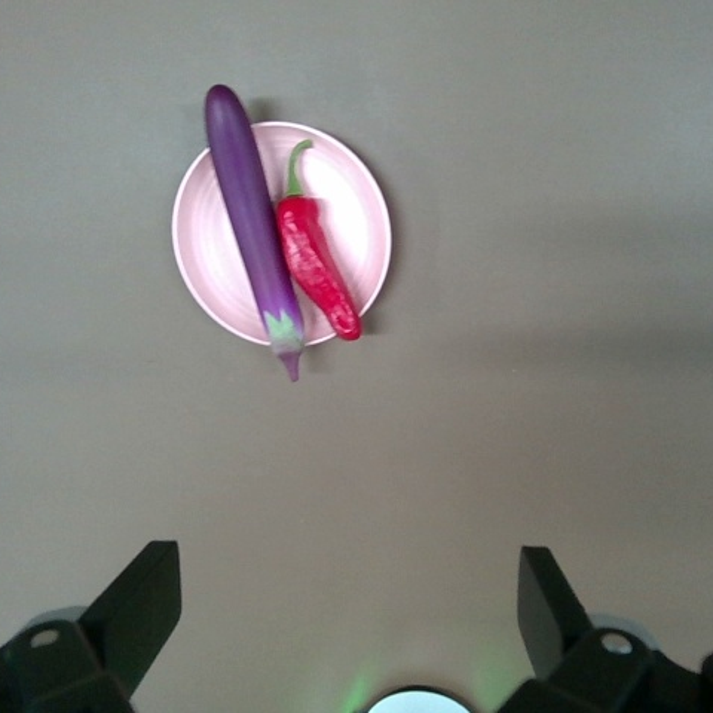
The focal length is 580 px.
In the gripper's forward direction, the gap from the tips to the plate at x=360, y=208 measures 14.3 in.
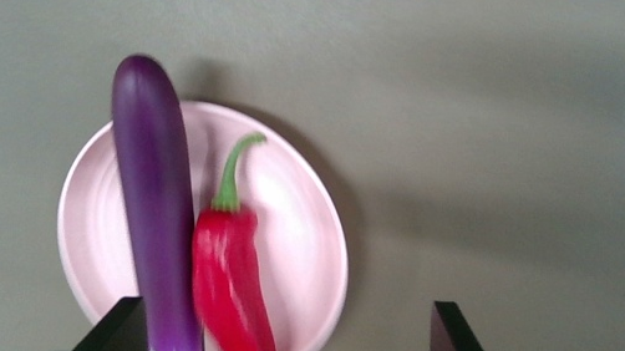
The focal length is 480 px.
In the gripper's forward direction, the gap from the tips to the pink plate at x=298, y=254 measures 5.9 in.
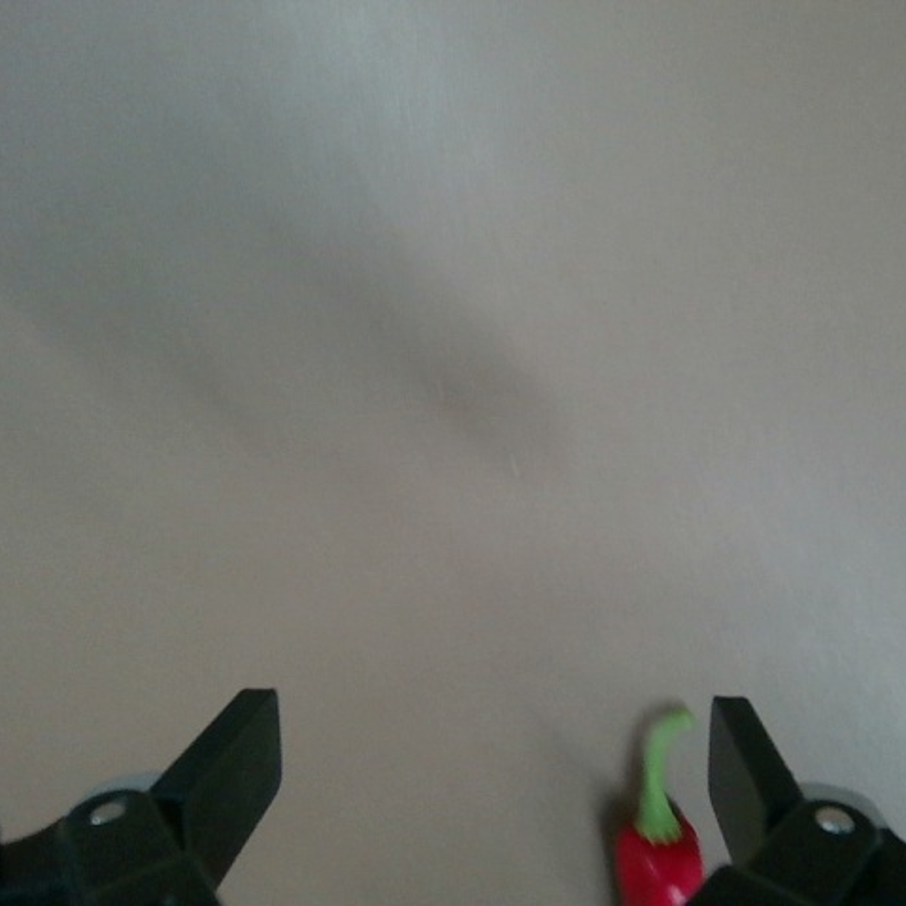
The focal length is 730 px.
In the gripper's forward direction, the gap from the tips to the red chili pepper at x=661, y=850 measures 4.6 in.
